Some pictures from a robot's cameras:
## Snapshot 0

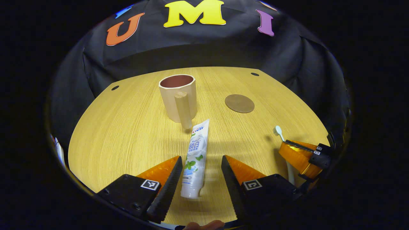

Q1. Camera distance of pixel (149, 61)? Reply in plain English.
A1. It's 465 mm away.

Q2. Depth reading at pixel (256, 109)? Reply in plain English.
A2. It's about 271 mm away.

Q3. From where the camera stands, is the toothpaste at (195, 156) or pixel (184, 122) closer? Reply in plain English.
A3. That's the toothpaste at (195, 156).

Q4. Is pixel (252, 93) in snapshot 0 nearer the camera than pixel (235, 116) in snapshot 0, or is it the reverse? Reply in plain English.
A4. Pixel (235, 116) in snapshot 0.

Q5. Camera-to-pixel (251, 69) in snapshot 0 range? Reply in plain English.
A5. About 586 mm.

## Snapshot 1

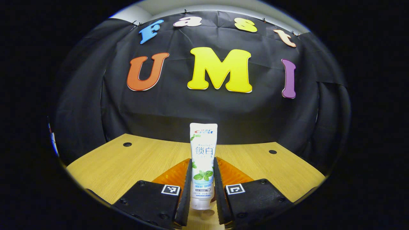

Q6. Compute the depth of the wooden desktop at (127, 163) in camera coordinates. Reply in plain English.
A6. It's about 288 mm away.

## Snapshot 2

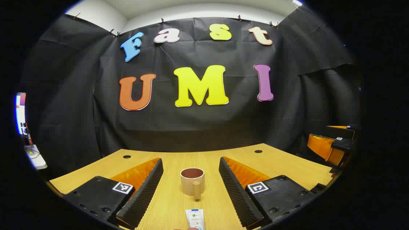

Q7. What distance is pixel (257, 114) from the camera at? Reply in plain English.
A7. Looks like 854 mm.

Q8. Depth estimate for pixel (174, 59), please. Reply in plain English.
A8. Looks like 797 mm.

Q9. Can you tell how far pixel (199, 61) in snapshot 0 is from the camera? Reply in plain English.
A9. Roughly 541 mm.

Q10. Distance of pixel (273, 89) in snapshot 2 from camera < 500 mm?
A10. no

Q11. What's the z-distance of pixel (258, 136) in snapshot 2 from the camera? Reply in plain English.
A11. It's 861 mm away.

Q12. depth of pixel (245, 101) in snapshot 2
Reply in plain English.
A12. It's roughly 827 mm from the lens.

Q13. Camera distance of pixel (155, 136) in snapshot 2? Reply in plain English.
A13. 781 mm or so.

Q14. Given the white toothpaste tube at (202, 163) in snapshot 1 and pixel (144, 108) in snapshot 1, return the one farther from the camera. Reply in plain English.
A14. The farther one is pixel (144, 108) in snapshot 1.

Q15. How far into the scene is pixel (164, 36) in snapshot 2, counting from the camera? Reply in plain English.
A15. Estimated at 795 mm.

